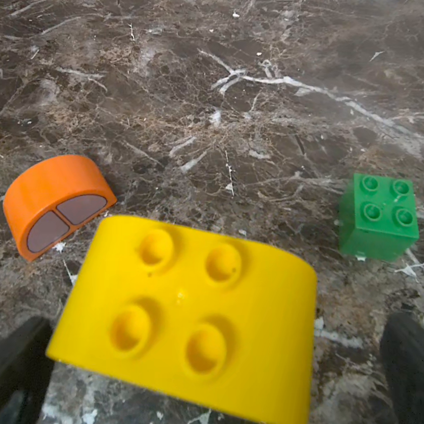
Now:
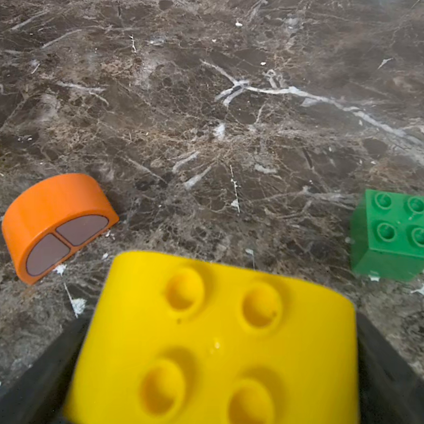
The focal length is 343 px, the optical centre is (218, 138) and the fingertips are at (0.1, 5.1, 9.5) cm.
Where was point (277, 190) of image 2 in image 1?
[270, 175]
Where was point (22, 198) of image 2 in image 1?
[22, 178]
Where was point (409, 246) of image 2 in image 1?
[393, 226]
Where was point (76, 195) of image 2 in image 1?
[75, 175]
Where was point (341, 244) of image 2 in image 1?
[330, 226]
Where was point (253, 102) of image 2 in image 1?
[248, 91]
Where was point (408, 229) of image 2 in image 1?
[393, 210]
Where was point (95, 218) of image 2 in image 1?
[93, 198]
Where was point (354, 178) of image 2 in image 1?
[344, 165]
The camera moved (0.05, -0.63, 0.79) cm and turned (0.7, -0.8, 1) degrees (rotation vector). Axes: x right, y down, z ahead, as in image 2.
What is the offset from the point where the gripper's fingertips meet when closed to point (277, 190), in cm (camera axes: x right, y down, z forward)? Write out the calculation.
In image 1: (270, 175)
Lens distortion: small, but non-square pixels can throw off triangulation
Depth by eye ≈ 23.4 cm
Right of the camera = (x - centre x) · depth / focal length = (277 - 218) · 23.4 / 343 = 4.0 cm
Down from the camera = (y - centre y) · depth / focal length = (190 - 138) · 23.4 / 343 = 3.5 cm
Offset = (right, down, depth) - fingertips = (4.0, 3.5, 23.4) - (0.1, 5.1, 9.5) = (3.9, -1.6, 13.9) cm
If I closed now, would that point be between the fingertips? no
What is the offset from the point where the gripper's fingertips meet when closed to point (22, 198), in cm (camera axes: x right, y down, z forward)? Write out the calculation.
In image 1: (22, 178)
Lens distortion: small, but non-square pixels can throw off triangulation
Depth by eye ≈ 20.2 cm
Right of the camera ≈ -11.6 cm
Down from the camera ≈ 3.3 cm
Offset = (right, down, depth) - fingertips = (-11.6, 3.3, 20.2) - (0.1, 5.1, 9.5) = (-11.7, -1.8, 10.7) cm
If I closed now, would that point be between the fingertips? no
